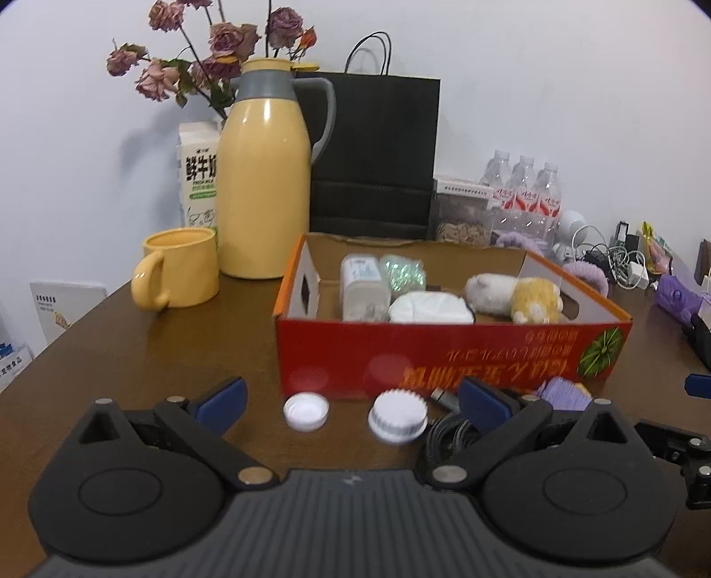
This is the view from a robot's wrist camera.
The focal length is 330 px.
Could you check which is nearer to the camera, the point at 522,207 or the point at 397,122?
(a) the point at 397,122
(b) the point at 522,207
(a)
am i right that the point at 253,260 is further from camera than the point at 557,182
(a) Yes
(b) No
(b)
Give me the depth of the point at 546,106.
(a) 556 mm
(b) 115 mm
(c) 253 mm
(a)
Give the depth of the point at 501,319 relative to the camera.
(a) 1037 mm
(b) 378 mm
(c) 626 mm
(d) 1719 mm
(b)
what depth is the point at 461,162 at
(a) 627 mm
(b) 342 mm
(a)
